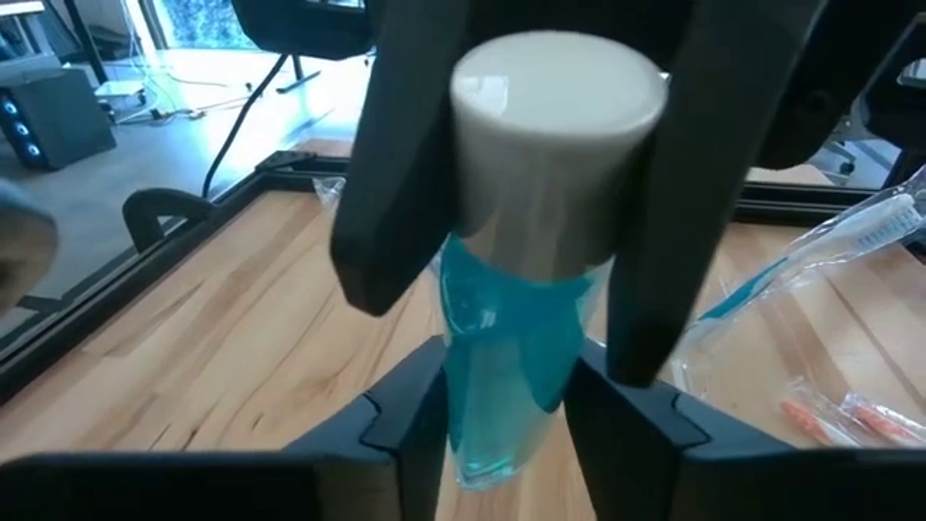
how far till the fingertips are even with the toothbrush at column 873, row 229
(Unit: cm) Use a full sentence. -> The forward offset of the toothbrush at column 873, row 229 from the gripper's fingertips along the gripper's axis is 11.8cm.
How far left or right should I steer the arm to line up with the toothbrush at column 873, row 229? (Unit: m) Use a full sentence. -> The lateral move that lines the hand up with the toothbrush at column 873, row 229 is 0.184m to the right.
